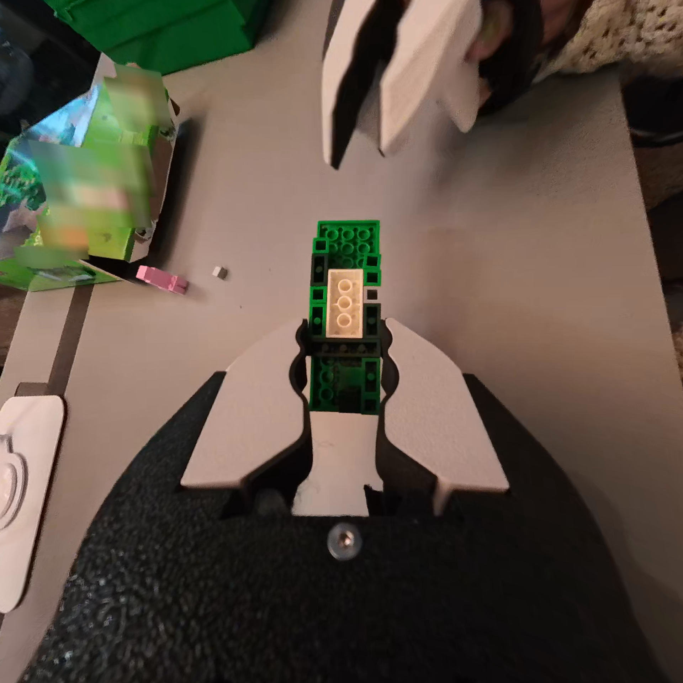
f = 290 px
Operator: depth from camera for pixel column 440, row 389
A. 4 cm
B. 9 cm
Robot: B
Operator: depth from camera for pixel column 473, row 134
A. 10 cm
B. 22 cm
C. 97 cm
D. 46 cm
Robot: B
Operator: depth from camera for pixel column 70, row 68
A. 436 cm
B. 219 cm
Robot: B
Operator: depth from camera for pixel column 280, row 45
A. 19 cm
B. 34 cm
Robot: B
